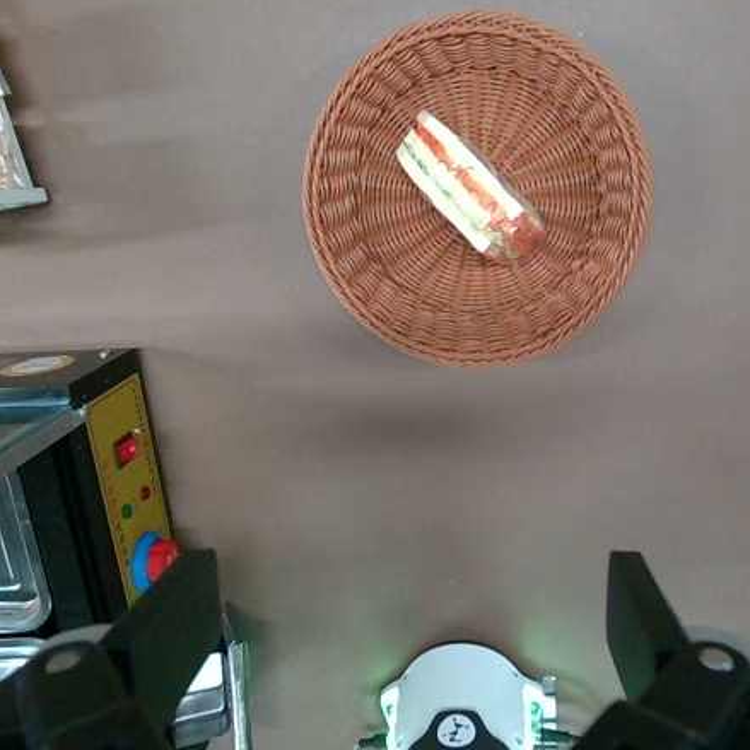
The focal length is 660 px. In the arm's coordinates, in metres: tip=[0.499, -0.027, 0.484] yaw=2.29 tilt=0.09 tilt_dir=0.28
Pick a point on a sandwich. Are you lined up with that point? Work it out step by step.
Sandwich: at (467, 187)
Going straight down, the gripper lands at: (470, 280)
Offset right in the picture ≈ 0.001 m
Offset up in the picture ≈ 0.086 m
Picture right, in the arm's axes = (cos(yaw), sin(yaw)) = (cos(2.29), sin(2.29)) = (-0.659, 0.752)
Picture up, in the arm's axes = (-sin(yaw), cos(yaw)) = (-0.752, -0.659)
Move = offset right · picture right + offset up · picture up = 0.001 · (-0.659, 0.752) + 0.086 · (-0.752, -0.659) = (-0.065, -0.056) m
Target = tip + move = (0.499, -0.027) + (-0.065, -0.056) = (0.434, -0.083) m
Distance to move = √((-0.065)² + (-0.056)²) = 0.086 m
Lined up (within 0.02 m)? 0.086 ≥ 0.02, so no
